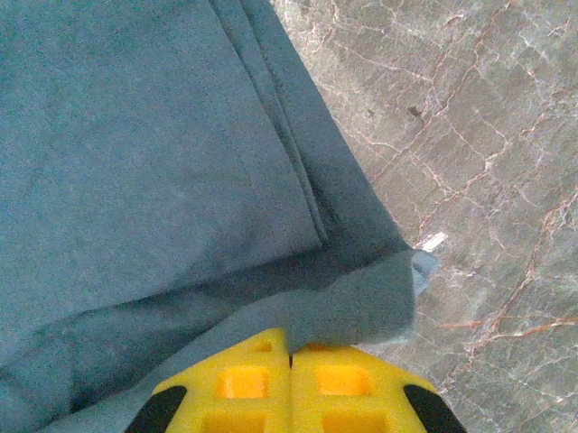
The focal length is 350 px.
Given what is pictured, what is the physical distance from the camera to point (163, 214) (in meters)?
0.145

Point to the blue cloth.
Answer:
(154,162)

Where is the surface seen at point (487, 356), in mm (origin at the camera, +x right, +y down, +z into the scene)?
(95, 70, 170)

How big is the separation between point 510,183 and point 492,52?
0.054 meters

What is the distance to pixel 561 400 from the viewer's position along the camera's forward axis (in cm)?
17.6

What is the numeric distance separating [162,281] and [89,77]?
0.287 ft

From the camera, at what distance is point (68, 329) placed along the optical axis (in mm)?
157

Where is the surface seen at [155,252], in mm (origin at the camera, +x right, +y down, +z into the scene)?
(-56, 16, 144)

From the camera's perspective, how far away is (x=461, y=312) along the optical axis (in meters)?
0.165

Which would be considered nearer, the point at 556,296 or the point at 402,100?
the point at 402,100

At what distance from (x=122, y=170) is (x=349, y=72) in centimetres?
10.1

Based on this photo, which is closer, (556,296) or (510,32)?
(510,32)

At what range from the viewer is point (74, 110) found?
5.60 inches

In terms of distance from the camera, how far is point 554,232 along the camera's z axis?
0.512 ft

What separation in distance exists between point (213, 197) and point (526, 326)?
157 millimetres

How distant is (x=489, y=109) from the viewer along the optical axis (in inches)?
5.67

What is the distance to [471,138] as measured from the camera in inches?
5.78
